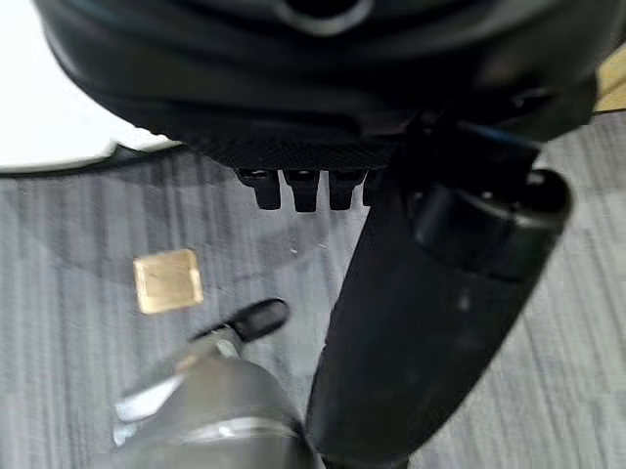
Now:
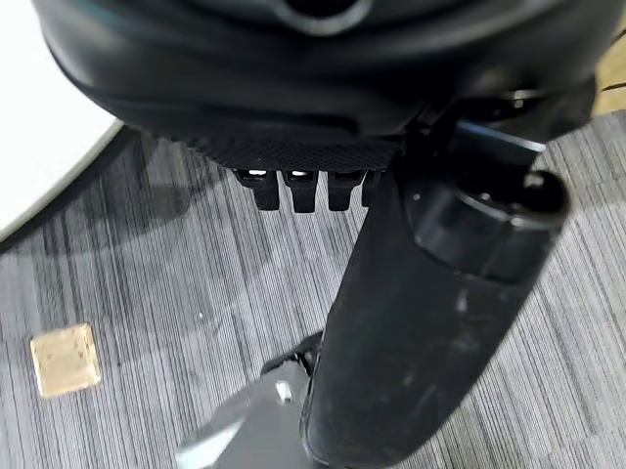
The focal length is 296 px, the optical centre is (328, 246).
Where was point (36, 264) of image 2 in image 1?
[145, 192]
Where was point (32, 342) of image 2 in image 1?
[136, 262]
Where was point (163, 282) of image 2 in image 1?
[261, 219]
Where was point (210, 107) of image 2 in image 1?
on the gripper
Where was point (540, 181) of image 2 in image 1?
on the gripper
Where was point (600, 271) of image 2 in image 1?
out of view
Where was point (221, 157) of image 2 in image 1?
on the gripper
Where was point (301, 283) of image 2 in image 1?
hidden
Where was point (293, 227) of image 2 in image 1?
hidden
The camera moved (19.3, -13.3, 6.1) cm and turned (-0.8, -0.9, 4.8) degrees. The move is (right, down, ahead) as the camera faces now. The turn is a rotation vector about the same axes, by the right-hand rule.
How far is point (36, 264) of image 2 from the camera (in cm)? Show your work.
In image 1: (145, 192)
Lens distortion: small
With the camera's turn undone = (145, 192) rotated by (0.8, 0.9, -4.8) degrees = (147, 203)
Disparity in x = 147 - 36 = 111 px
Pixels from centre = 147 - 328 = -181 px
Depth = (focal length * move right - pixels from centre * move ahead) / disparity = (296 * 19.3 - (-181) * 6.1) / 111 = (5712.8 - (-1104.1)) / 111 = 6816.9 / 111 = 61.4 cm
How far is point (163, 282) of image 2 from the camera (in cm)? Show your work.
In image 1: (261, 219)
Lens distortion: small
With the camera's turn undone = (261, 219) rotated by (0.8, 0.9, -4.8) degrees = (264, 220)
Disparity in x = 264 - 163 = 101 px
Pixels from centre = 264 - 328 = -64 px
Depth = (focal length * move right - pixels from centre * move ahead) / disparity = (296 * 19.3 - (-64) * 6.1) / 101 = (5712.8 - (-390.4)) / 101 = 6103.2 / 101 = 60.4 cm
